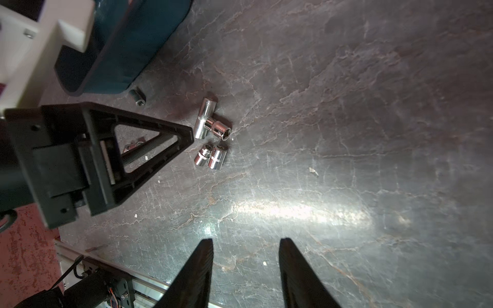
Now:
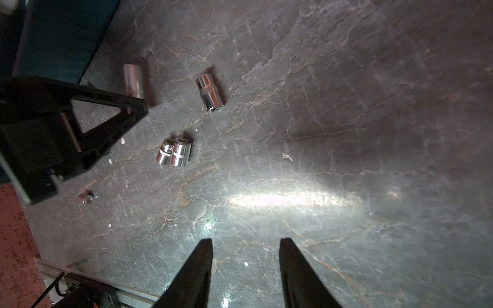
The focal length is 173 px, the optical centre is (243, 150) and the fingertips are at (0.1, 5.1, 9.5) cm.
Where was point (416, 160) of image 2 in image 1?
[428, 186]
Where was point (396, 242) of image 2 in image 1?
[407, 256]
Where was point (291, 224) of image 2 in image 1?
[311, 231]
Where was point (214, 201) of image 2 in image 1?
[240, 203]
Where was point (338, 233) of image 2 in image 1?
[354, 243]
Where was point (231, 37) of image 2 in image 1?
[274, 66]
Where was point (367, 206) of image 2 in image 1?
[382, 221]
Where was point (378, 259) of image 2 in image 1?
[389, 270]
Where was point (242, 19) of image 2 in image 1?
[285, 53]
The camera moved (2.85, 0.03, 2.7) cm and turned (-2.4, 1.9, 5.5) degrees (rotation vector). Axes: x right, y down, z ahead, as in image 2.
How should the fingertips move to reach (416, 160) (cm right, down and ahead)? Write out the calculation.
In image 1: (428, 186)
Lens distortion: small
Corrected for the turn = (428, 186) rotated by (2.4, -1.9, -5.5) degrees = (417, 161)
Disparity in x = 417 - 416 = 1 px, too small to triangulate
Estimated depth ≈ 11.7 cm
Right of the camera = (x - centre x) * depth / focal length = (416 - 243) * 11.7 / 173 = 11.7 cm
Down from the camera = (y - centre y) * depth / focal length = (160 - 150) * 11.7 / 173 = 0.7 cm
Offset = (right, down, depth) - fingertips = (11.7, 0.7, 11.7) - (0.1, 5.1, 9.5) = (11.6, -4.4, 2.2) cm
Is that point where the fingertips would close? no
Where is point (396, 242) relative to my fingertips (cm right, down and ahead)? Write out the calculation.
In image 1: (407, 256)
Lens distortion: small, but non-square pixels can throw off triangulation
Estimated depth ≈ 13.2 cm
Right of the camera ≈ 11.7 cm
Down from the camera ≈ 6.5 cm
Offset = (right, down, depth) - fingertips = (11.7, 6.5, 13.2) - (0.1, 5.1, 9.5) = (11.6, 1.4, 3.7) cm
Is that point where the fingertips would close? no
